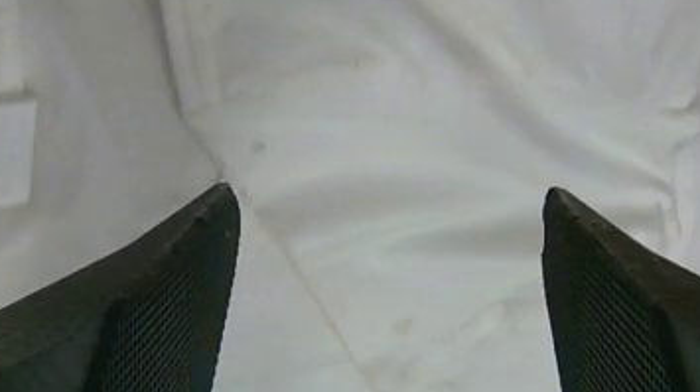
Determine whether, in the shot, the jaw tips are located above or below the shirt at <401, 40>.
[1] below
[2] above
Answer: 1
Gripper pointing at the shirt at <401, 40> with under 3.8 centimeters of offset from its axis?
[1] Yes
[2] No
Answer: 2
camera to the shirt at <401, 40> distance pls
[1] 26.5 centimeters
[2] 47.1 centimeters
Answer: 1
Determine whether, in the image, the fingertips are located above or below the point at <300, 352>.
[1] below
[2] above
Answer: 2
